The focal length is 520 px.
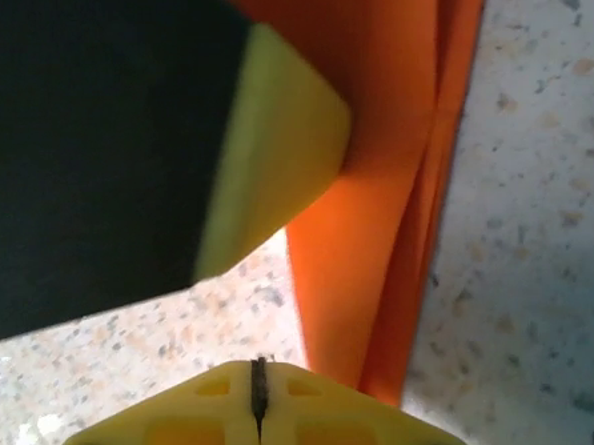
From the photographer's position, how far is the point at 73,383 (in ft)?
0.537

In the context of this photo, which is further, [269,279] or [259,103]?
[269,279]

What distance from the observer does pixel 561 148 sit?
82 millimetres

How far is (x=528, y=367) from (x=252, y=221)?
5.3 centimetres

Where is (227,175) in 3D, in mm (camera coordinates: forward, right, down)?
(65, -9, -6)

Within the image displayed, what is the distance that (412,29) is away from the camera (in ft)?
0.288

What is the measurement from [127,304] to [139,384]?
0.089 m

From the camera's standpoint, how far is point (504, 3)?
0.269 feet

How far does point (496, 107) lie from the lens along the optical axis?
0.086 m

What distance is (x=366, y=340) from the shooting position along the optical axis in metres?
0.102

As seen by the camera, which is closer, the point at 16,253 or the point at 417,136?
the point at 16,253

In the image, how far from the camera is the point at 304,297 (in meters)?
0.109

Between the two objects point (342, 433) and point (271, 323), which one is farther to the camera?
point (271, 323)

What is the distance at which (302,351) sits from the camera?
114 millimetres

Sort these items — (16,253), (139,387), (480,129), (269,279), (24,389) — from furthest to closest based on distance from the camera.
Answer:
(24,389) → (139,387) → (269,279) → (480,129) → (16,253)

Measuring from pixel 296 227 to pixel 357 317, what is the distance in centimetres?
2.1

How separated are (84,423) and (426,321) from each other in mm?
122

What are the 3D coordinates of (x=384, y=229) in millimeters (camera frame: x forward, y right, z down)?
(96, 16, 1)

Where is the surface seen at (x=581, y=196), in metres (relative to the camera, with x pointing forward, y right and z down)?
(0.082, 0.043, -0.004)

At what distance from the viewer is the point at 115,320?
14.7cm

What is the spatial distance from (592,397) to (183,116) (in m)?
0.076

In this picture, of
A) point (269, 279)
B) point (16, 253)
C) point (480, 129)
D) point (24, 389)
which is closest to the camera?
point (16, 253)
